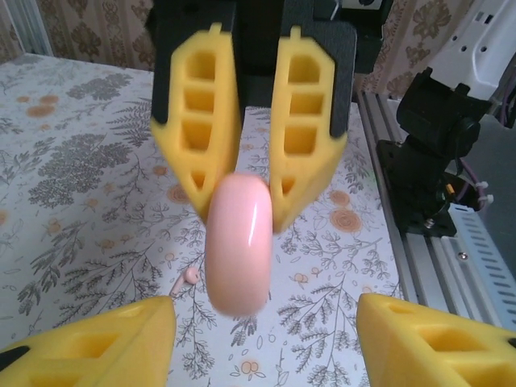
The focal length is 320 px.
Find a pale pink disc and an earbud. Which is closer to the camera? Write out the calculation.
Pale pink disc: at (238, 250), depth ≈ 8.7 cm
Earbud: at (188, 277), depth ≈ 29.4 cm
Comparison: 8.7 < 29.4
Answer: pale pink disc
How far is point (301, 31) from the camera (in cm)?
10.4
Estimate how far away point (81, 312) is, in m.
0.267
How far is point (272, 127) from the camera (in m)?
0.104
